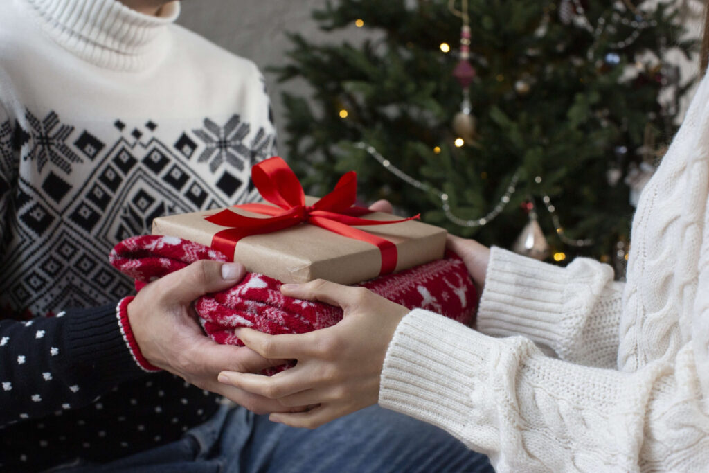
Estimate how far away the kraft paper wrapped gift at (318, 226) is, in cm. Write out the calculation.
Edges: (159, 217), (418, 265)
True size ≈ 29.9 cm
Size in pixels = √((418 - 159)² + (265 - 217)²) = 263 px
Focal length ≈ 570 px
Distance from the camera = focal length × true size / size in pixels = 570 × 29.9 / 263 = 64.8 cm
